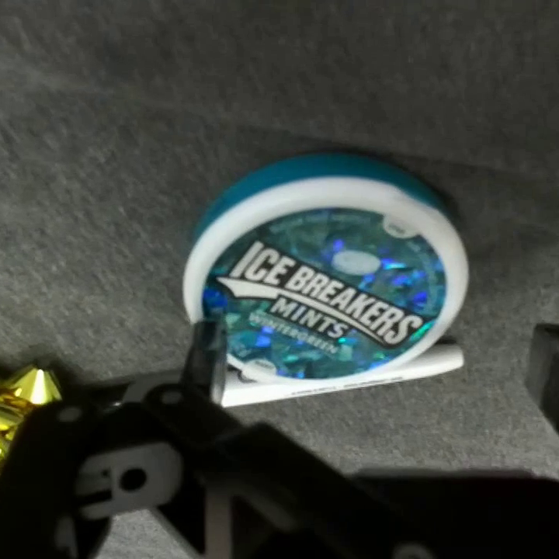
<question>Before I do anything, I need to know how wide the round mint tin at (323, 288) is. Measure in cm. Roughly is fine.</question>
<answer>8 cm</answer>
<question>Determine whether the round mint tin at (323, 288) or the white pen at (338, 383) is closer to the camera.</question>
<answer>the round mint tin</answer>
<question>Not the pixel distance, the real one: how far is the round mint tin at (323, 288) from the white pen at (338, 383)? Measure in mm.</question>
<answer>45 mm</answer>
